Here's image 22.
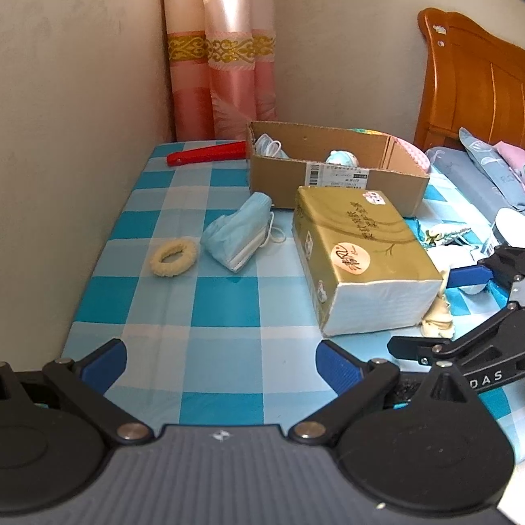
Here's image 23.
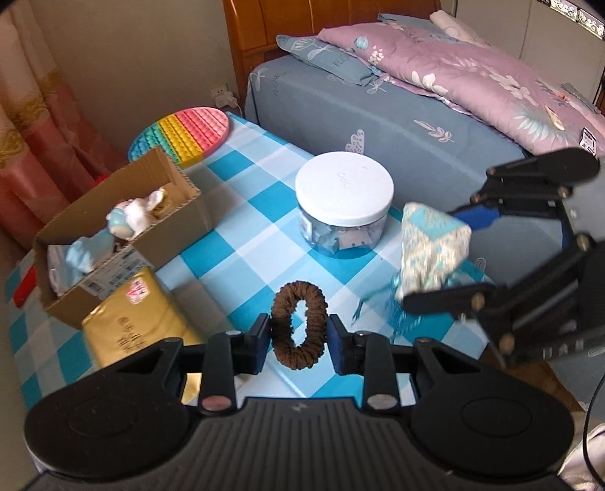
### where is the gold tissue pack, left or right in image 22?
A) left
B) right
B

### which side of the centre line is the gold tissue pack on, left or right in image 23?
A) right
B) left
B

